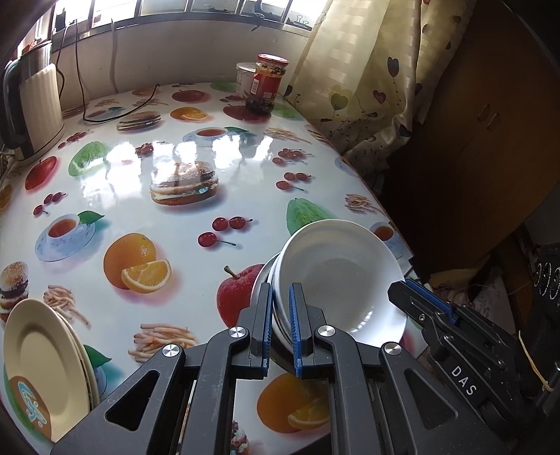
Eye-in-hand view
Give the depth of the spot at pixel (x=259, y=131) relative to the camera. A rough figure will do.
Approximately 38 cm.
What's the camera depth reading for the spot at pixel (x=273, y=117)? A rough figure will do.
Approximately 43 cm.
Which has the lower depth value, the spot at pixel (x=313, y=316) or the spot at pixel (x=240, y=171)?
The spot at pixel (x=313, y=316).
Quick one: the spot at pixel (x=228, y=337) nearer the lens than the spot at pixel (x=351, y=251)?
Yes.
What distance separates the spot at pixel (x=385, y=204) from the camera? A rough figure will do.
Approximately 97 cm.
